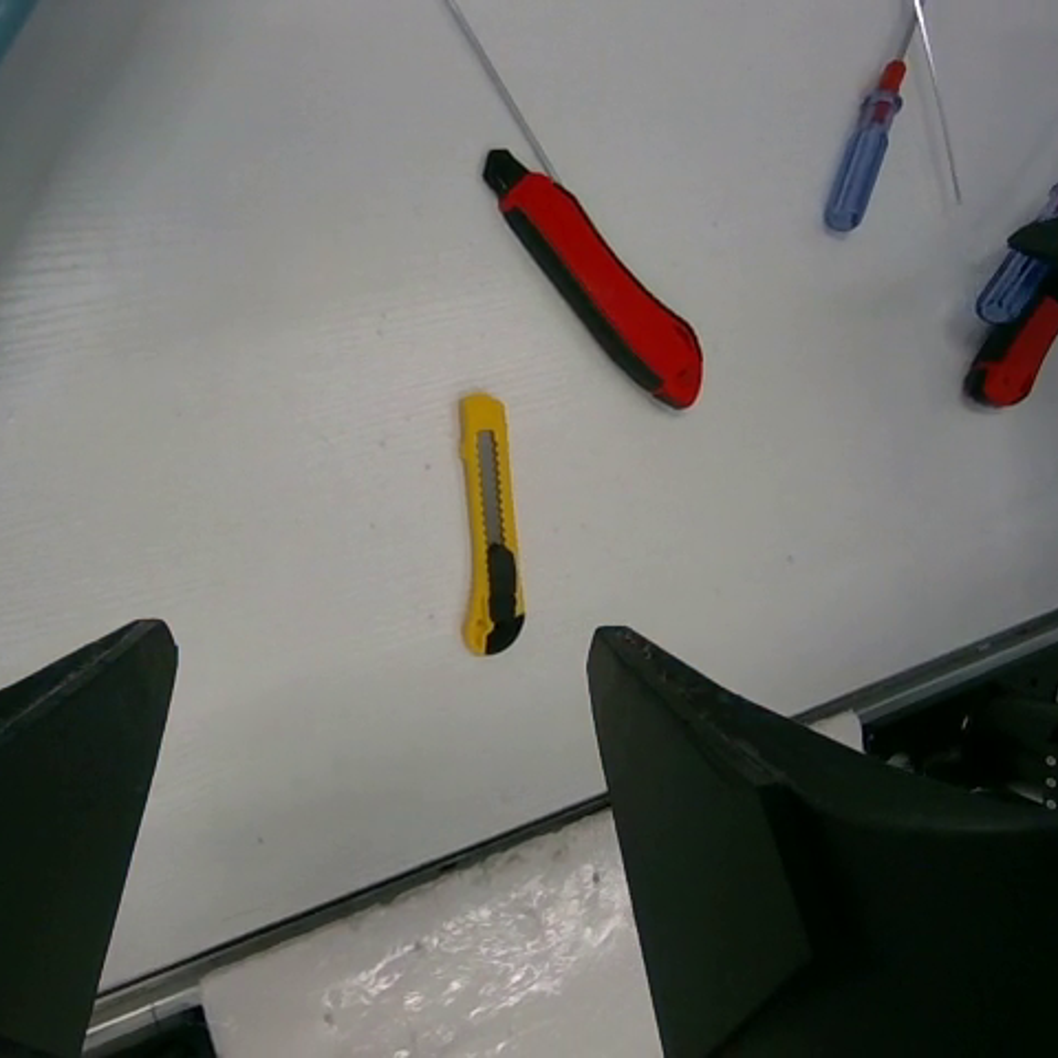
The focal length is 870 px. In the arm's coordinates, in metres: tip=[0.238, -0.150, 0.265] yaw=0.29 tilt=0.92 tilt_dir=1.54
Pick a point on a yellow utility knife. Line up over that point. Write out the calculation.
Yellow utility knife: at (486, 527)
Spot straight below the gripper: (188, 564)
Offset right in the picture ≈ 0.142 m
Offset up in the picture ≈ 0.016 m
Picture right, in the arm's axes = (cos(yaw), sin(yaw)) = (cos(0.29), sin(0.29)) = (0.958, 0.286)
Picture up, in the arm's axes = (-sin(yaw), cos(yaw)) = (-0.286, 0.958)
Move = offset right * picture right + offset up * picture up = 0.142 * (0.958, 0.286) + 0.016 * (-0.286, 0.958) = (0.131, 0.056) m
Target = tip + move = (0.238, -0.150) + (0.131, 0.056) = (0.369, -0.094) m
Distance to move = sqrt(0.131^2 + 0.056^2) = 0.142 m
Lined up before moving (within 0.02 m)? 0.142 >= 0.02, so no
